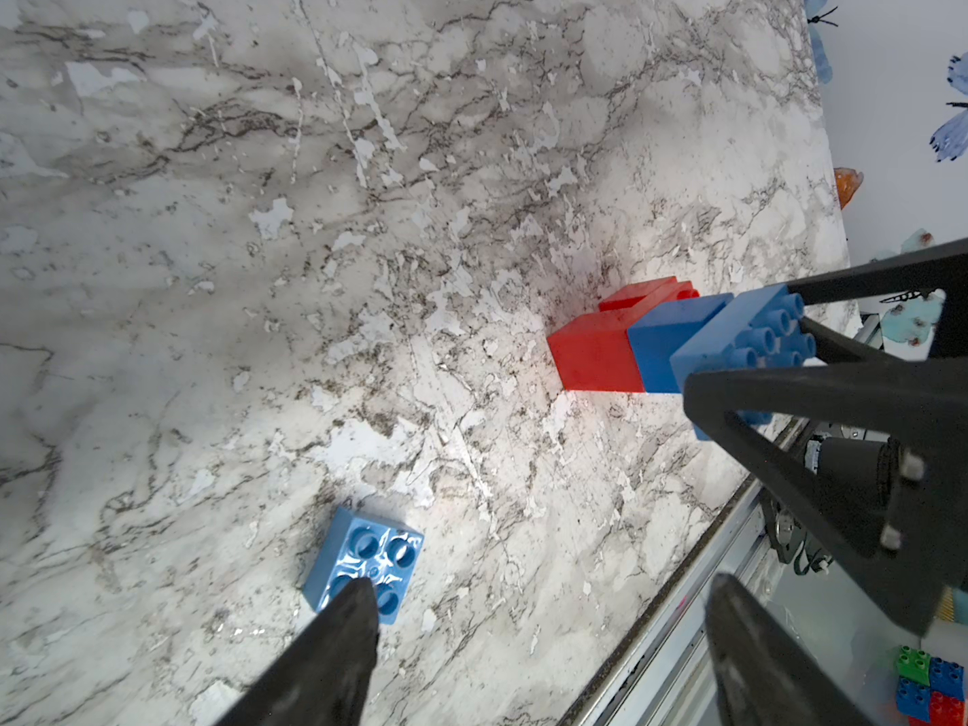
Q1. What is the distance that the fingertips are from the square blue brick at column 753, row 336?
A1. approx. 9.8 centimetres

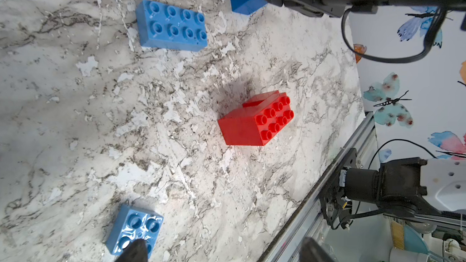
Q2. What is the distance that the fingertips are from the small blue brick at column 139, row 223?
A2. approx. 10.0 centimetres

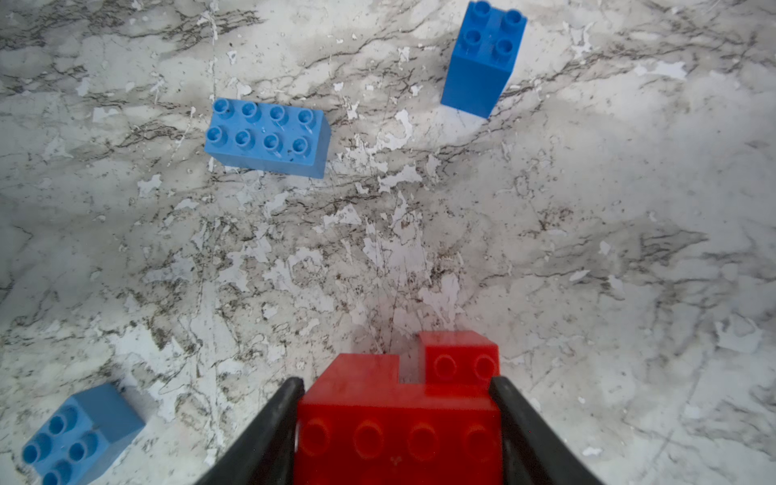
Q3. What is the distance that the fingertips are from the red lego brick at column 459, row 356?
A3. approx. 3.1 centimetres

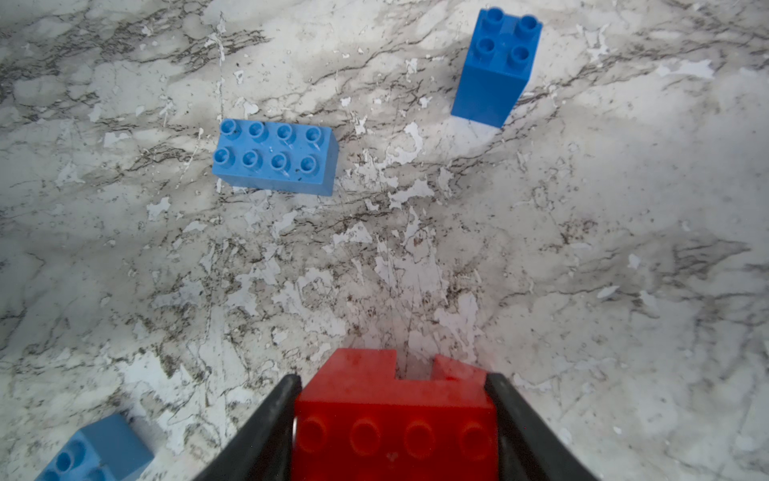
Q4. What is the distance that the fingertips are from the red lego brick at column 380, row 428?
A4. approx. 2.3 centimetres

